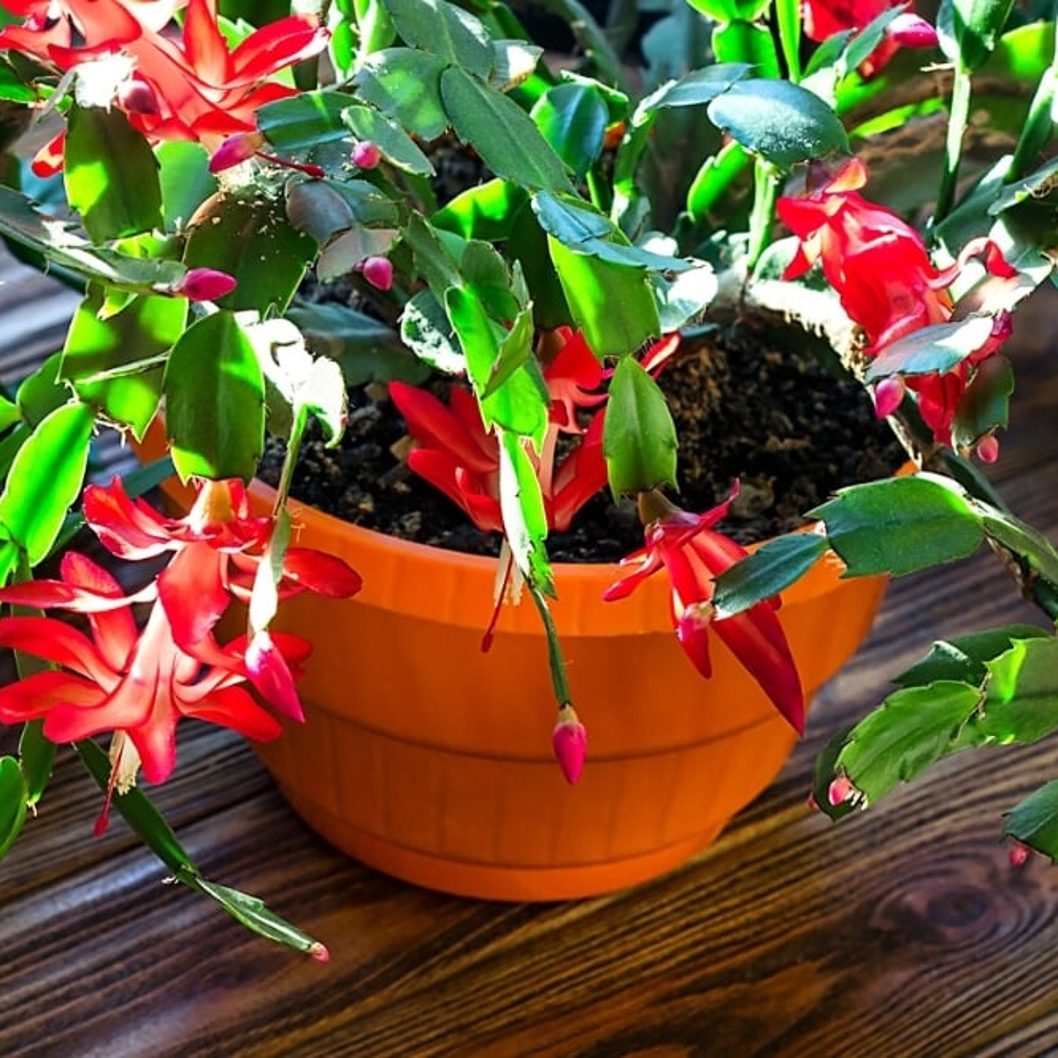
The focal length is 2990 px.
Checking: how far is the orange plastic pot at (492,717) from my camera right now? Approx. 62.2 centimetres
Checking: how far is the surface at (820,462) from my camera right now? Approx. 66.6 centimetres
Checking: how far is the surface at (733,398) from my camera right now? Approx. 68.4 centimetres
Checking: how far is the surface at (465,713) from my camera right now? Approx. 62.2 centimetres
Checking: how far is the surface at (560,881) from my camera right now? Approx. 67.7 centimetres
